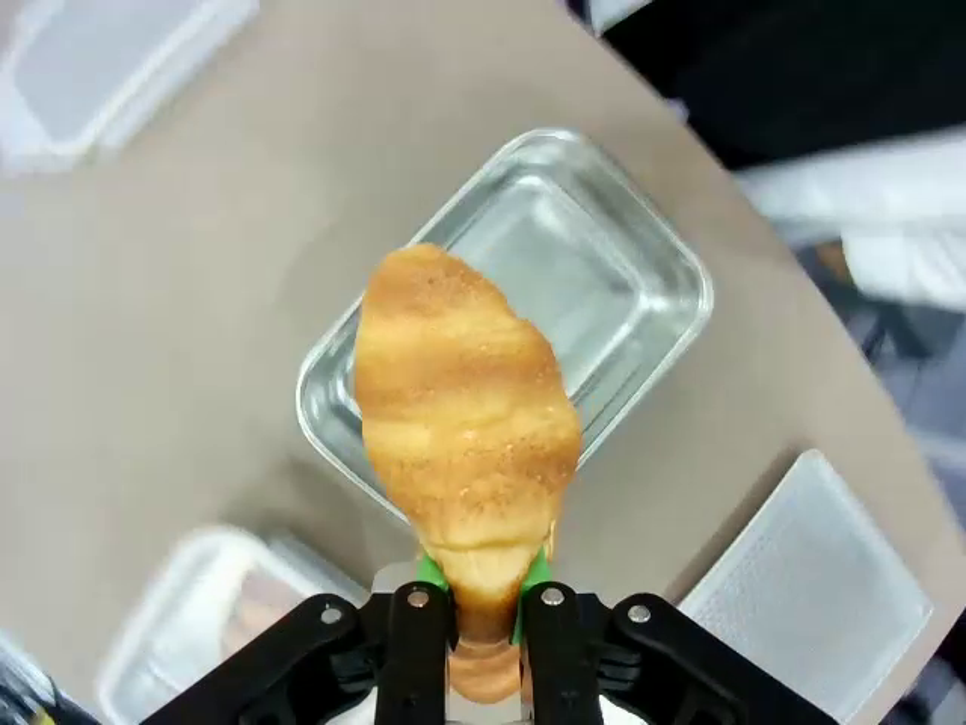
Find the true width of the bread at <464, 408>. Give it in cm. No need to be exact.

4 cm

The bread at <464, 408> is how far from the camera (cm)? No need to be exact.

11 cm

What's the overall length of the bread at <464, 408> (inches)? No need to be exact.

3 in

